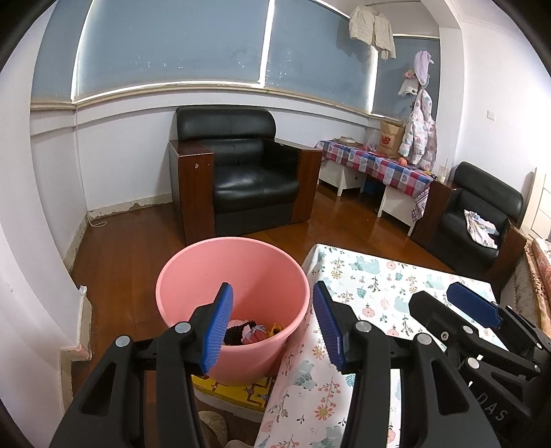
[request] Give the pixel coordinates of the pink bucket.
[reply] (193, 275)
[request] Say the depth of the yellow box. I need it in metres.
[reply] 0.34 m
